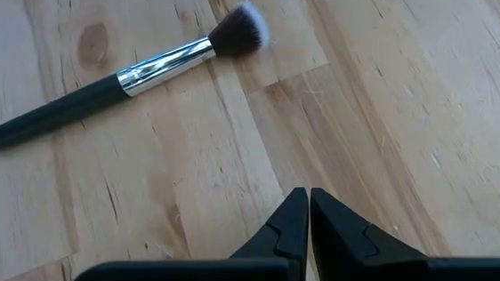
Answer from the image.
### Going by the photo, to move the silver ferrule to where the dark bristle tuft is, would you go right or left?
right

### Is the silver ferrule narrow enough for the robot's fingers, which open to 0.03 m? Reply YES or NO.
YES

